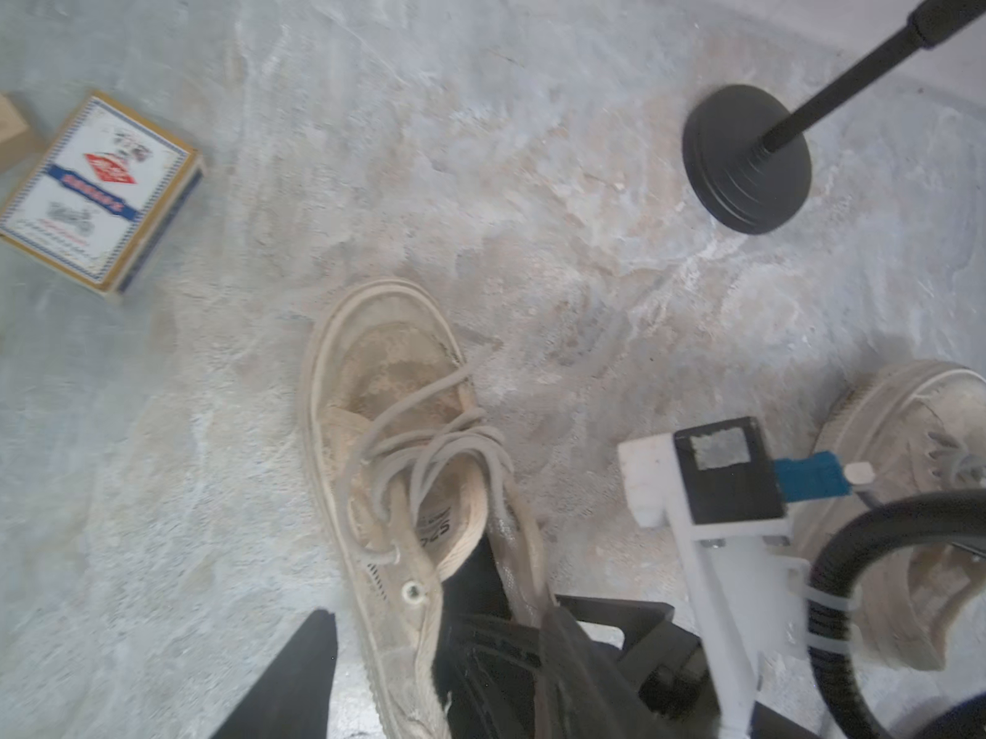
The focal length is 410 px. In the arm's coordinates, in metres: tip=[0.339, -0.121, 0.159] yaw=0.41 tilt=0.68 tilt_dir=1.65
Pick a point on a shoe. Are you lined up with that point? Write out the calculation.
Shoe: at (917, 424)
Going straight down, the gripper lands at: (397, 557)
Error right in the picture: about 0.350 m
Error up in the picture: about 0.054 m
Picture right, in the arm's axes = (cos(yaw), sin(yaw)) = (cos(0.41), sin(0.41)) = (0.917, 0.399)
Picture up, in the arm's axes = (-sin(yaw), cos(yaw)) = (-0.399, 0.917)
Move = error right * picture right + error up * picture up = 0.350 * (0.917, 0.399) + 0.054 * (-0.399, 0.917) = (0.299, 0.189) m
Goal = tip + move = (0.339, -0.121) + (0.299, 0.189) = (0.638, 0.068) m
Length of the move = sqrt(0.299^2 + 0.189^2) = 0.354 m
Lined up (within 0.02 m)? 0.354 >= 0.02, so no
